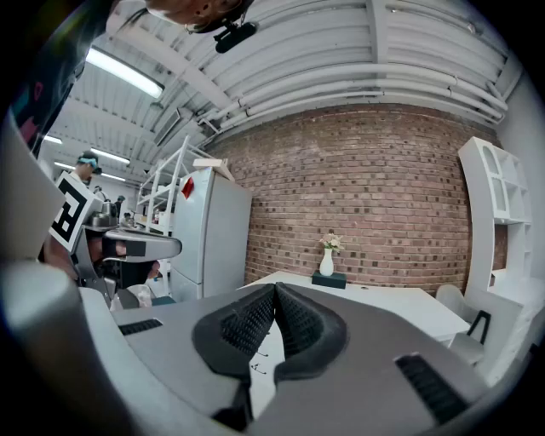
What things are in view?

A gripper, a vase of flowers, a white table, a chair, a fridge, white shelves and people are in view.

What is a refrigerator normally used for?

Keeping food cold

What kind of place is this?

An indoor workspace or lab

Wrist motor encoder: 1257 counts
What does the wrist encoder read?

1257 counts

Need depth of the point at column 384, row 298 from the camera. Roughly is fine.

The camera is separated from the point at column 384, row 298 by 593 millimeters.

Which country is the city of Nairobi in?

Kenya

If I'm looking through this camera, how far away is the point at column 264, row 169? Roughly is fine.

The point at column 264, row 169 sits 1464 millimeters from the camera.

How far off is the vase at column 327, row 262 from whoever took this picture? Roughly is fine.

The distance between the lens and the vase at column 327, row 262 is 913 millimeters.

